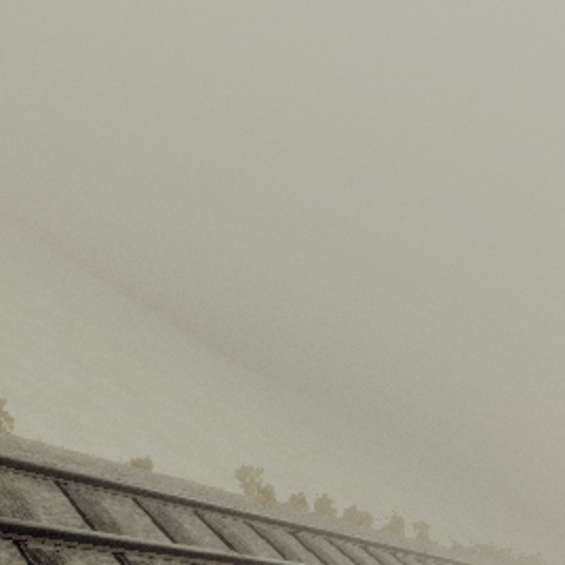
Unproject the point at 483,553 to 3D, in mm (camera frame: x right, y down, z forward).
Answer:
(7588, 10500, 26076)

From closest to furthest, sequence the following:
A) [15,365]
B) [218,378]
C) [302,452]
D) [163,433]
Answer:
1. [15,365]
2. [163,433]
3. [302,452]
4. [218,378]

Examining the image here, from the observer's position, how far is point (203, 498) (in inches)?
457

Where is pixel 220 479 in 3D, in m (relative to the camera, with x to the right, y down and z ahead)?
(-1.68, 5.35, 17.54)

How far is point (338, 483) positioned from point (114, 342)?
11.9m

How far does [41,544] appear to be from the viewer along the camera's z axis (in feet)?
21.3

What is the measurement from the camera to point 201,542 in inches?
371

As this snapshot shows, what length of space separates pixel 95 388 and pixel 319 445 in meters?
17.4

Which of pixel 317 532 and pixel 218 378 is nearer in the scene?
pixel 317 532

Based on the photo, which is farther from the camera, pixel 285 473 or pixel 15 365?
pixel 285 473

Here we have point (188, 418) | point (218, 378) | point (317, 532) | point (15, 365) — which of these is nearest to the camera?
point (317, 532)

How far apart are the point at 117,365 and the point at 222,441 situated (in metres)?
5.63

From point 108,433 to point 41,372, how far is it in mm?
3548

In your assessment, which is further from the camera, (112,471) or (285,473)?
(285,473)

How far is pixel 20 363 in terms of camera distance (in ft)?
58.8

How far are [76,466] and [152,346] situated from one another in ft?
88.5

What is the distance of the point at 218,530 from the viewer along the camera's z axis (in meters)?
10.2
